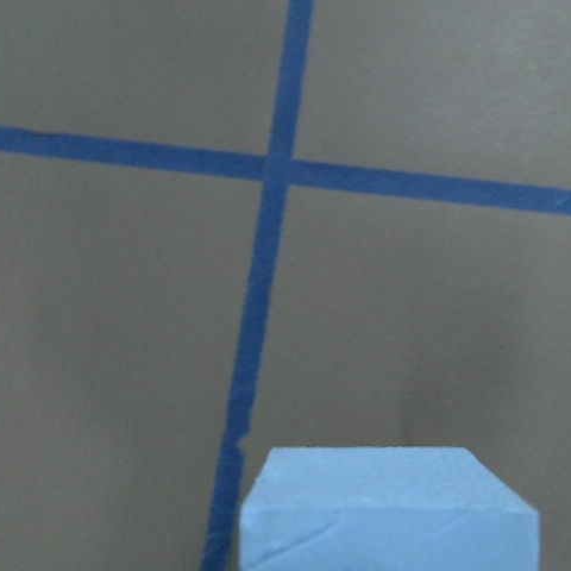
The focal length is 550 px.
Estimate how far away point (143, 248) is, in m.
0.212
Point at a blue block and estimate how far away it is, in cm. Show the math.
Position in the image: (324, 508)
Endpoints: (242, 509), (533, 509)
Apparent size = 533 - 242 = 291 px
Real size ~ 5.9 cm
Depth = focal length * real size / apparent size = 550 * 5.9 / 291 = 11.2 cm
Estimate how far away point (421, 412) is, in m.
0.206
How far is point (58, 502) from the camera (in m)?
0.205
